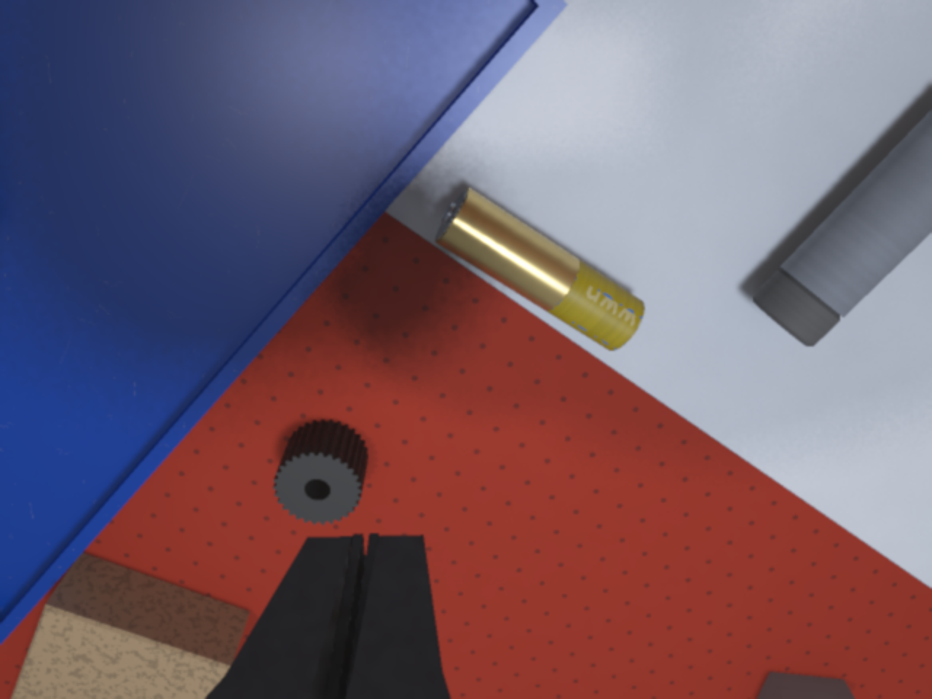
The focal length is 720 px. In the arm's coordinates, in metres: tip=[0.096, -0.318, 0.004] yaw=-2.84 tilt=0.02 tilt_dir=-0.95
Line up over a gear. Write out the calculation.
Gear: pixel (328, 462)
Going straight down, the gripper lands at: (413, 274)
Error right in the image ~ -0.022 m
Error up in the image ~ -0.043 m
Image right, in the arm's axes = (cos(yaw), sin(yaw)) = (cos(-2.84), sin(-2.84)) = (-0.955, -0.297)
Image up, in the arm's axes = (-sin(yaw), cos(yaw)) = (0.297, -0.955)
Move = error right * image right + error up * image up = -0.022 * (-0.955, -0.297) + (-0.043) * (0.297, -0.955) = (0.008, 0.048) m
Goal = tip + move = (0.096, -0.318) + (0.008, 0.048) = (0.104, -0.270) m
Length of the move = sqrt(0.008**2 + 0.048**2) = 0.049 m
Already lined up (within 0.02 m)? 0.049 >= 0.02, so no
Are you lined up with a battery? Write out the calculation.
Battery: pixel (539, 270)
Going straight down, the gripper lands at: (413, 274)
Error right in the image ~ 0.029 m
Error up in the image ~ 0.006 m
Image right, in the arm's axes = (cos(yaw), sin(yaw)) = (cos(-2.84), sin(-2.84)) = (-0.955, -0.297)
Image up, in the arm's axes = (-sin(yaw), cos(yaw)) = (0.297, -0.955)
Move = error right * image right + error up * image up = 0.029 * (-0.955, -0.297) + 0.006 * (0.297, -0.955) = (-0.026, -0.014) m
Goal = tip + move = (0.096, -0.318) + (-0.026, -0.014) = (0.070, -0.332) m
Length of the move = sqrt((-0.026)**2 + (-0.014)**2) = 0.030 m
Lined up (within 0.02 m)? 0.030 >= 0.02, so no
